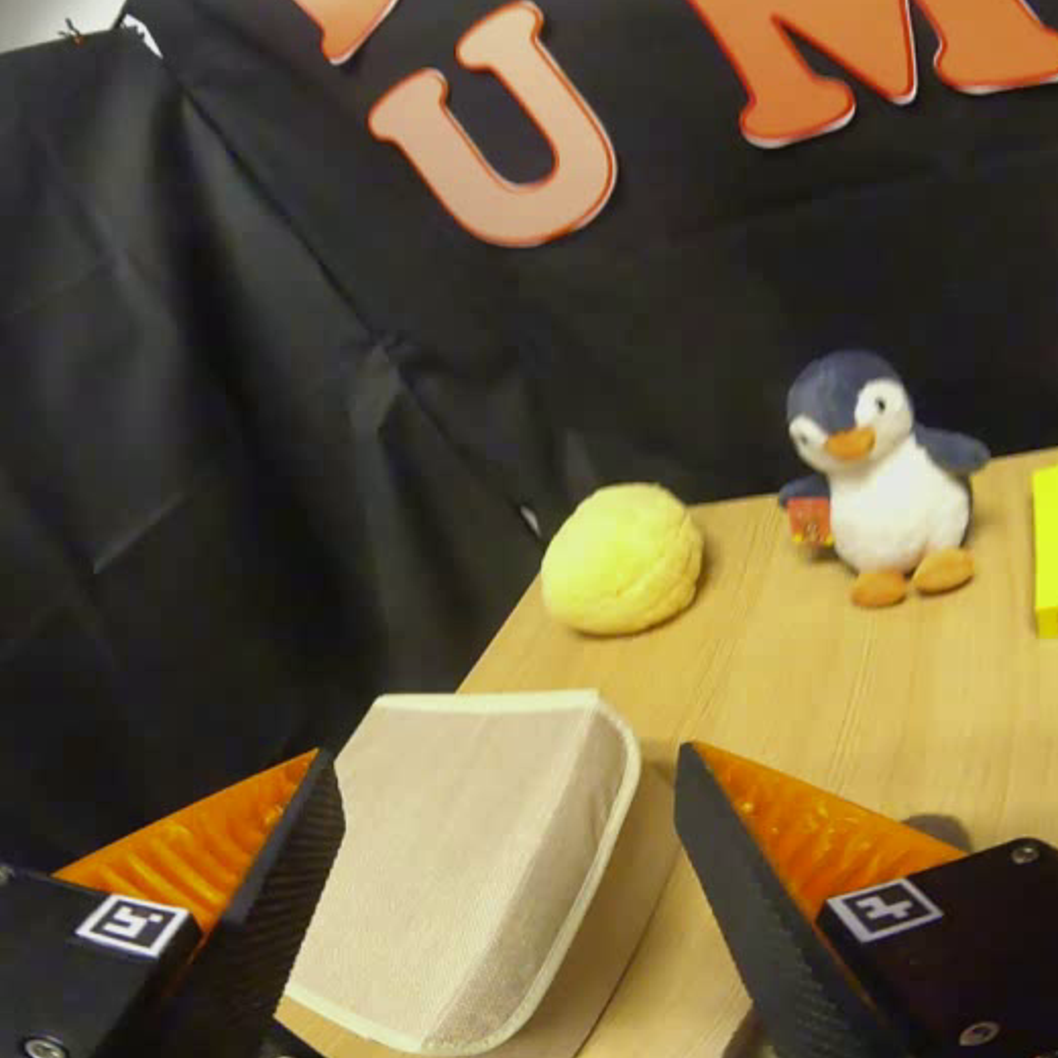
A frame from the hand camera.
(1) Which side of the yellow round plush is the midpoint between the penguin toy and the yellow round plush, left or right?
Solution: Right
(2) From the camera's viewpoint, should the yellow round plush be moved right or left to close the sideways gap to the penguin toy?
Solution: Right
